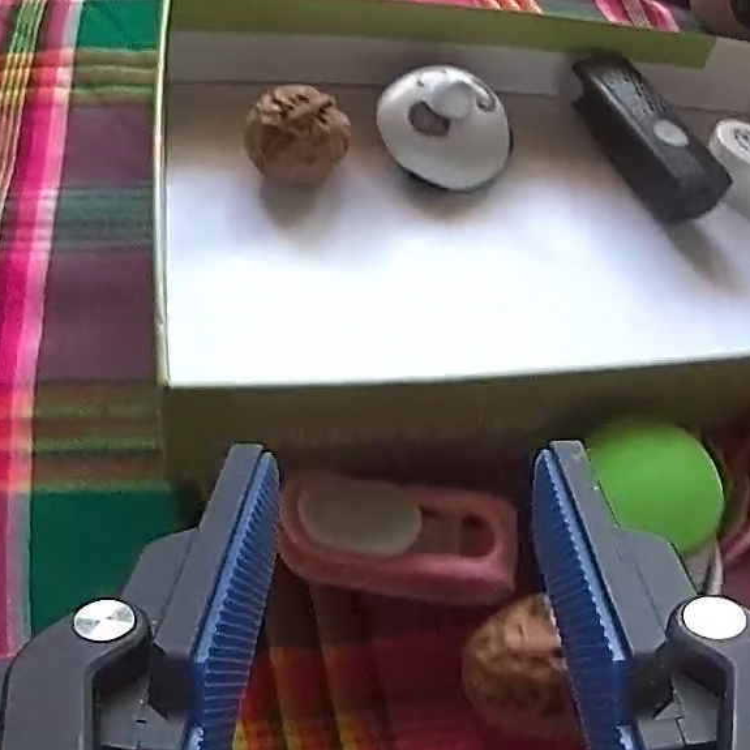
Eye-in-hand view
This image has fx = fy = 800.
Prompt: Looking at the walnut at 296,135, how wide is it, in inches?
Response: About 1.2 in.

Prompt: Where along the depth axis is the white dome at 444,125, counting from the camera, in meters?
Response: About 0.235 m.

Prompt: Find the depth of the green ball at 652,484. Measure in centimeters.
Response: About 15.1 cm.

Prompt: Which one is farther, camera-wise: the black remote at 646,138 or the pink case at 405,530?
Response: The black remote.

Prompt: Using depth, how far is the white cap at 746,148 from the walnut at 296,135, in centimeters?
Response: About 15.9 cm.

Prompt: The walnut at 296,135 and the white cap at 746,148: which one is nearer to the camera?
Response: The walnut.

